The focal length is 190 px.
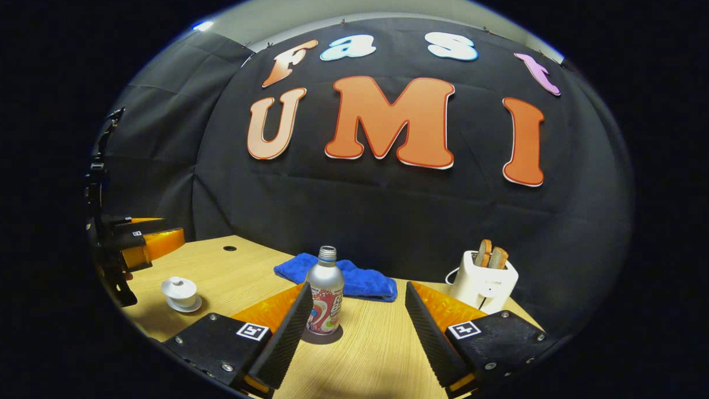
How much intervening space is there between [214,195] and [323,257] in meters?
0.900

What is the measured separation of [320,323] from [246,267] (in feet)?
1.274

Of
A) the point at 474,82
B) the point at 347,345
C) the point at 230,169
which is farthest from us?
the point at 230,169

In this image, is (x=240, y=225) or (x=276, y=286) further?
(x=240, y=225)

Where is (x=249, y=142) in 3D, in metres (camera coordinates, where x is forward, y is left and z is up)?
(0.687, 0.451, 0.279)

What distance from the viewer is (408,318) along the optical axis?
1.067 feet

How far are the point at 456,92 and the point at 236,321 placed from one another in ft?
2.123

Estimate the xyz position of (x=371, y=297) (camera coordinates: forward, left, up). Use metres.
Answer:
(0.407, -0.043, -0.274)

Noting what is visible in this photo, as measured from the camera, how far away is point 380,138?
0.479 meters

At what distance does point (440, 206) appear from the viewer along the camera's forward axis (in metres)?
0.457

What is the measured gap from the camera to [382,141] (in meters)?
0.477

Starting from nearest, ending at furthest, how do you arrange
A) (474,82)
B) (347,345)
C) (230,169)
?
(347,345)
(474,82)
(230,169)

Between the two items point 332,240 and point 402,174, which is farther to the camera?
point 332,240

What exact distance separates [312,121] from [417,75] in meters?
0.381

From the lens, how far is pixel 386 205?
508 mm

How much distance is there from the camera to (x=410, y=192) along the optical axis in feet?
1.573

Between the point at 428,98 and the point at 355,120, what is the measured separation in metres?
0.224

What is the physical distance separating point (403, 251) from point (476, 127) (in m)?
0.451

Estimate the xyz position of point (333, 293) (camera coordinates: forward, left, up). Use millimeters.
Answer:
(242, 32, -155)

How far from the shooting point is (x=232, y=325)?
5.9 cm

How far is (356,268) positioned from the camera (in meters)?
0.541

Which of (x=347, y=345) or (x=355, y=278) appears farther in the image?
(x=355, y=278)

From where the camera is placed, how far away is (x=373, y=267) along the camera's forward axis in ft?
1.795
